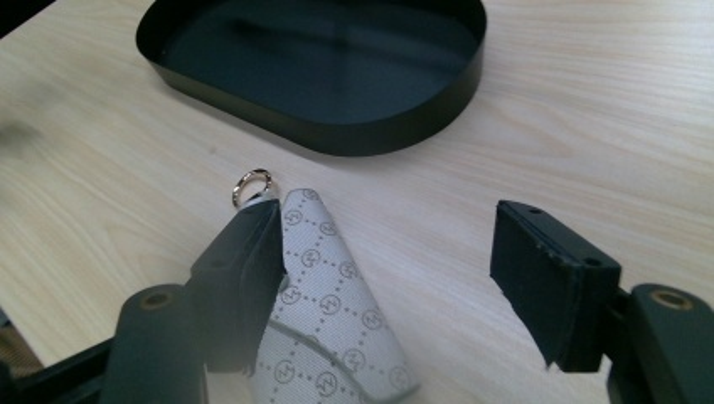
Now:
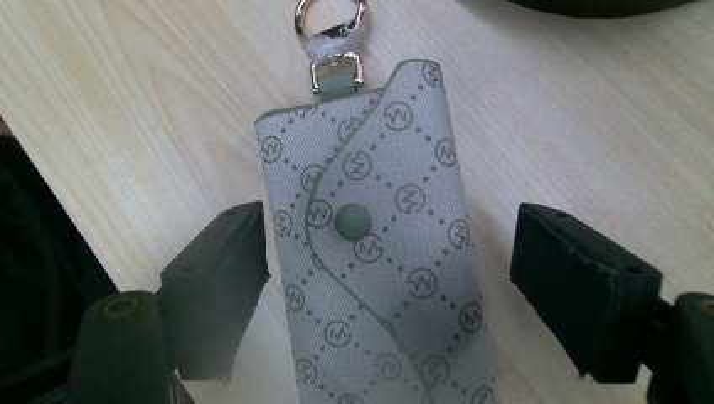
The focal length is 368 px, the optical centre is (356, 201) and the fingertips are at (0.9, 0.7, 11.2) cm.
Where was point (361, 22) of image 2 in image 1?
[270, 189]
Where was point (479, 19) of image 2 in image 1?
[339, 170]
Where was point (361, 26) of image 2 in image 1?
[270, 190]
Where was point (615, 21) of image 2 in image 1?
[410, 149]
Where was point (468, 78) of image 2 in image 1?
[341, 198]
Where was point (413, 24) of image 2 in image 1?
[302, 183]
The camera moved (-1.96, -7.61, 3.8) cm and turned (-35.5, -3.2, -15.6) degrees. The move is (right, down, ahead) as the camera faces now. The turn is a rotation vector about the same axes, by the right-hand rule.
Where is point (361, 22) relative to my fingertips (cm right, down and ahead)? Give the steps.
Same point in image 1: (270, 189)
Lens distortion: small
Without the rotation = (270, 189) rotated by (35.5, 3.2, 15.6) degrees = (317, -104)
Disparity in y = -104 - 22 = -126 px
Pixels from centre = -104 - 201 = -305 px
Depth = (focal length × move down - pixels from centre × move ahead) / disparity = (368 × (-7.61) - (-305) × 3.8) / (-126) = (-2800.48 - (-1159)) / (-126) = -1641.48 / (-126) = 13.0 cm
Right of the camera = (x - centre x) × depth / focal length = (361 - 356) × 13.0 / 368 = 0.2 cm
Down from the camera = (y - centre y) × depth / focal length = (22 - 201) × 13.0 / 368 = -6.3 cm
Offset = (right, down, depth) - fingertips = (0.2, -6.3, 13.0) - (0.9, 0.7, 11.2) = (-0.7, -7.0, 1.8) cm
Between the fingers? no
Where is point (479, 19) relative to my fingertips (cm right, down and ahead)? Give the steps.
Same point in image 1: (339, 170)
Lens distortion: small
Without the rotation = (339, 170) rotated by (35.5, 3.2, 15.6) degrees = (408, -109)
Disparity in y = -109 - 19 = -128 px
Pixels from centre = -109 - 201 = -310 px
Depth = (focal length × move down - pixels from centre × move ahead) / disparity = (368 × (-7.61) - (-310) × 3.8) / (-128) = (-2800.48 - (-1178)) / (-128) = -1622.48 / (-128) = 12.7 cm
Right of the camera = (x - centre x) × depth / focal length = (479 - 356) × 12.7 / 368 = 4.2 cm
Down from the camera = (y - centre y) × depth / focal length = (19 - 201) × 12.7 / 368 = -6.3 cm
Offset = (right, down, depth) - fingertips = (4.2, -6.3, 12.7) - (0.9, 0.7, 11.2) = (3.3, -7.0, 1.5) cm
Between the fingers? no
